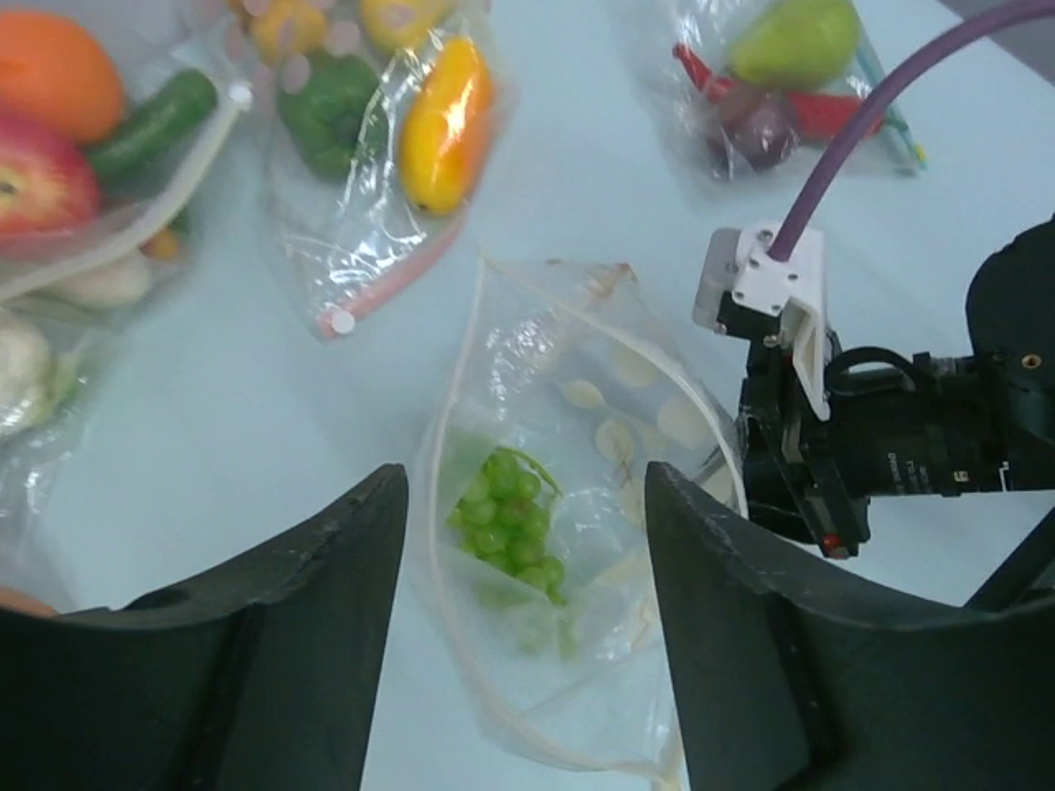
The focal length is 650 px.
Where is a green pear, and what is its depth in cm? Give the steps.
Pixel: (800, 45)
Endpoints: (734, 45), (856, 45)
Size in pixels = 856 - 734 = 122 px
Real size ~ 8.4 cm
Distance = focal length * real size / size in pixels = 650 * 8.4 / 122 = 44.8 cm
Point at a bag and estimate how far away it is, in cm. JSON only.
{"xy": [569, 394], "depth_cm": 42.9}
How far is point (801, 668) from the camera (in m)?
0.063
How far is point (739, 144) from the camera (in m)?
0.433
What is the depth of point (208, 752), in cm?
6.2
